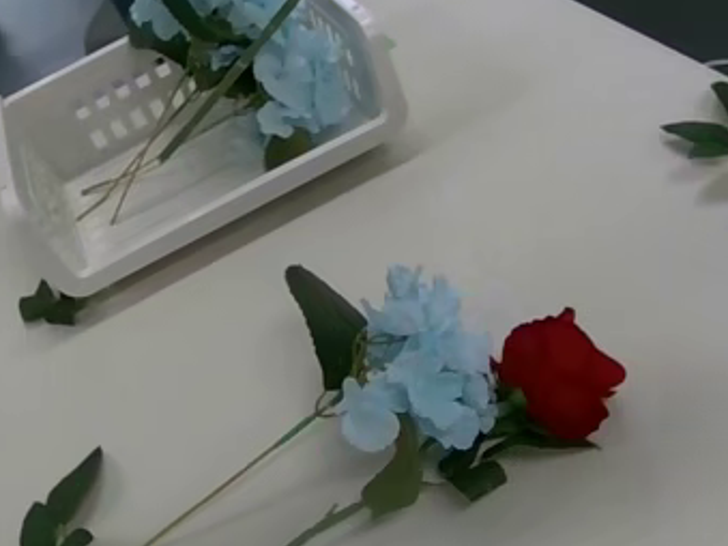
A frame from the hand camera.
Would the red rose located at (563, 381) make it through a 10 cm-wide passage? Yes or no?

yes

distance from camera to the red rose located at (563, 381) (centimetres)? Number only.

51.0

